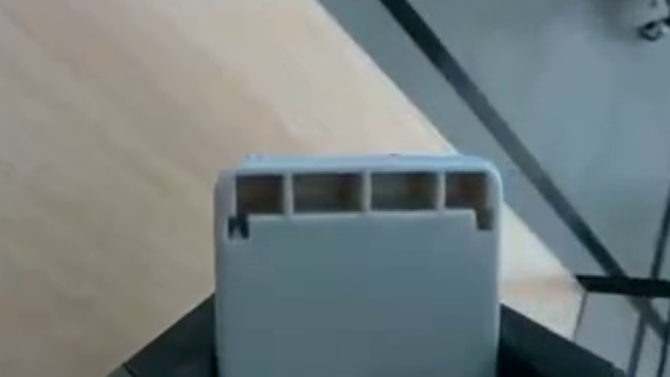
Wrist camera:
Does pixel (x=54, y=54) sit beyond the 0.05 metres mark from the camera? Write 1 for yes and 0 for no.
1
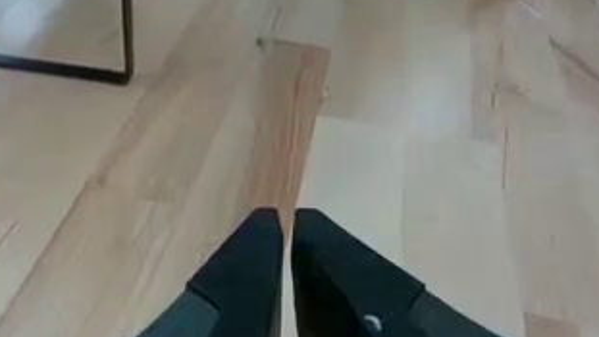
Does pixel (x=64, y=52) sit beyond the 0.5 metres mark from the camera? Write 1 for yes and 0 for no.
0
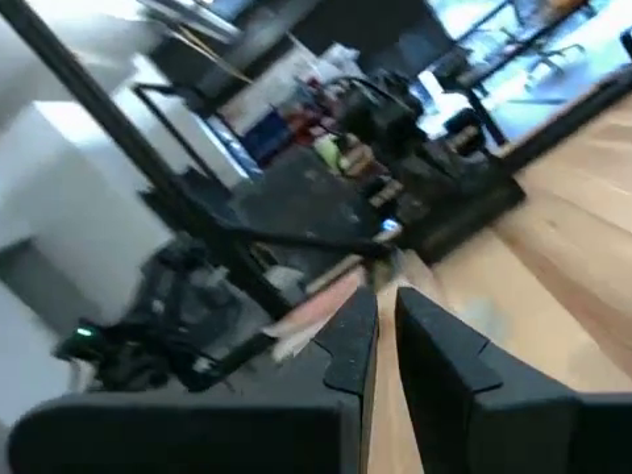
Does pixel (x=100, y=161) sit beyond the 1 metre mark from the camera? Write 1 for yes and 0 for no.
1
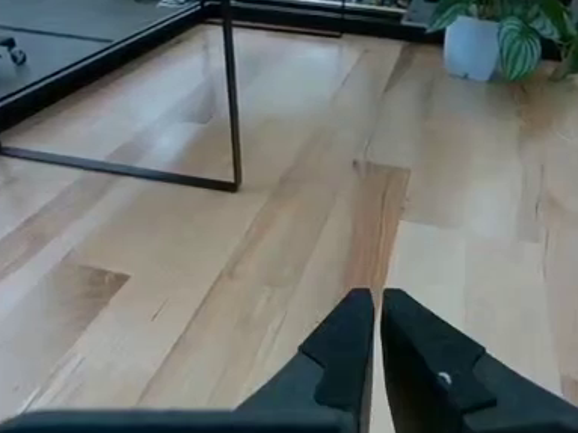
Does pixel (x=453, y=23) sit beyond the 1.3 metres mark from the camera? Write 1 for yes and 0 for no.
0
